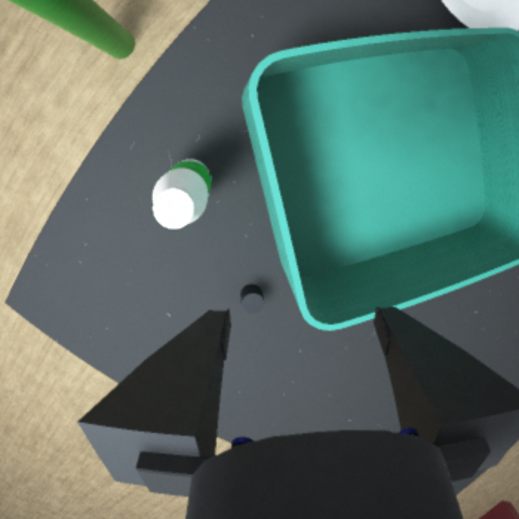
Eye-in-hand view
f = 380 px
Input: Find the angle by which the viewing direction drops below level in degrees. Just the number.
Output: 69
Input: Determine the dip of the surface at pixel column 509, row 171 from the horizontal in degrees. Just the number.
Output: 90
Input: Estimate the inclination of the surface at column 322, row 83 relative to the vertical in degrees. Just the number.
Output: 90
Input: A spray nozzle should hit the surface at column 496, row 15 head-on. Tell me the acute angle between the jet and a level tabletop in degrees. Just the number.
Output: 70
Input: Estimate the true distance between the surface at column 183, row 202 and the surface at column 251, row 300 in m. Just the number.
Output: 0.189
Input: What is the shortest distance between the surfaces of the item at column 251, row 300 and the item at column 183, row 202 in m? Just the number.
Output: 0.117
